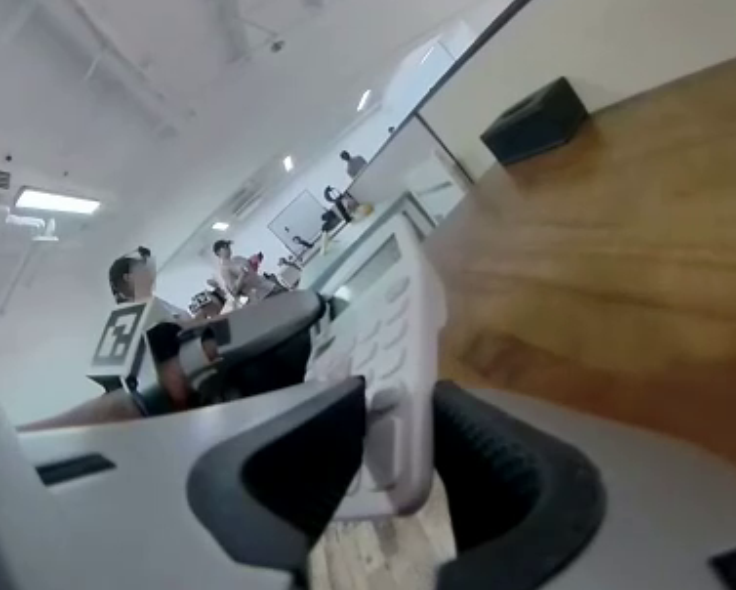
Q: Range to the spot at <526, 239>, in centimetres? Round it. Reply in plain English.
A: In camera coordinates, the spot at <526, 239> has a depth of 36 cm.
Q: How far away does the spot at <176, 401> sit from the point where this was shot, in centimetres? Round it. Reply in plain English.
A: From the viewpoint of this photo, the spot at <176, 401> is 19 cm away.
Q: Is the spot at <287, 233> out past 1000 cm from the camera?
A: No
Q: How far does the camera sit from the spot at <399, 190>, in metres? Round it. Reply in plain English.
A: The spot at <399, 190> has a depth from the camera of 1.61 m.
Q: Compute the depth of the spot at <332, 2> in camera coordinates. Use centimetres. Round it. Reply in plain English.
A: From where the picture was taken, the spot at <332, 2> is about 276 cm away.
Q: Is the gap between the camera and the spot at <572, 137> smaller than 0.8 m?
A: Yes
